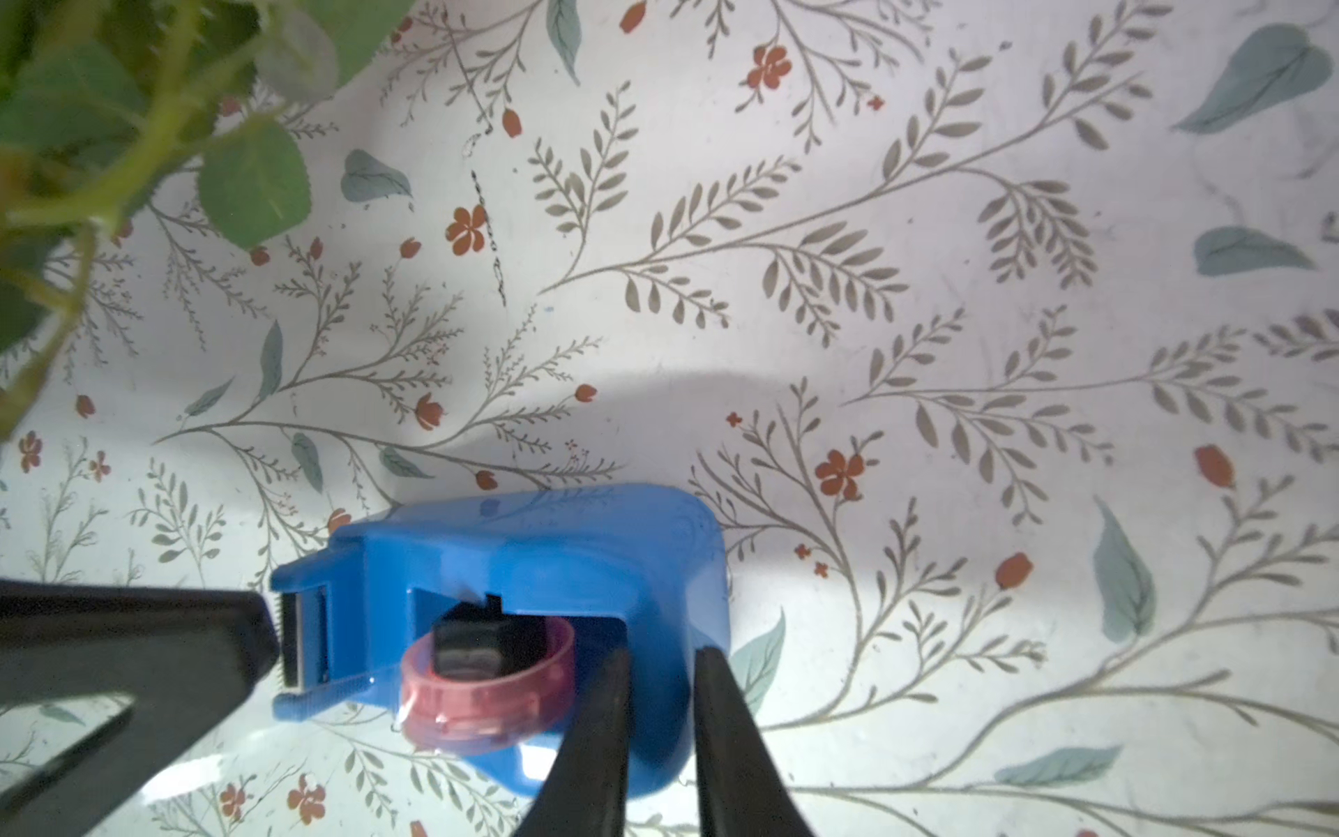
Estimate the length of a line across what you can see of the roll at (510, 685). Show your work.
True span ≈ 3.6 cm
Edges: (401, 700), (574, 677)
Span in the image = √((574 - 401)² + (700 - 677)²) = 175 px
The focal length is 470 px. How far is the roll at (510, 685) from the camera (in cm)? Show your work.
Distance = focal length × true span / span in the image = 470 × 3.6 / 175 = 9.7 cm
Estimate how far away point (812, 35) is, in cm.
13.7
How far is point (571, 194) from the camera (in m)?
0.154
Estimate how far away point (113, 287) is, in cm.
20.2
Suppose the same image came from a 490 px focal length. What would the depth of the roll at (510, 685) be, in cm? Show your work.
Distance = focal length × true span / span in the image = 490 × 3.6 / 175 = 10.1 cm
